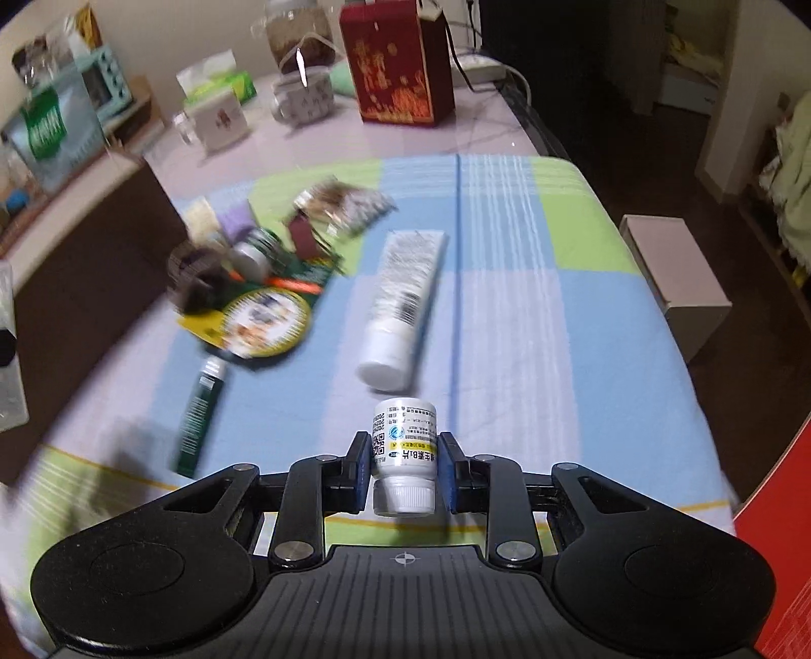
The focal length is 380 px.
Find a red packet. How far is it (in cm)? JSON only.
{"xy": [395, 44], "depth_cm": 31.4}
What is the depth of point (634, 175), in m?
1.462
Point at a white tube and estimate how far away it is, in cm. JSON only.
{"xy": [409, 261], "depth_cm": 25.8}
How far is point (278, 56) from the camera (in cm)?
62.4
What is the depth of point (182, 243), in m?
0.295
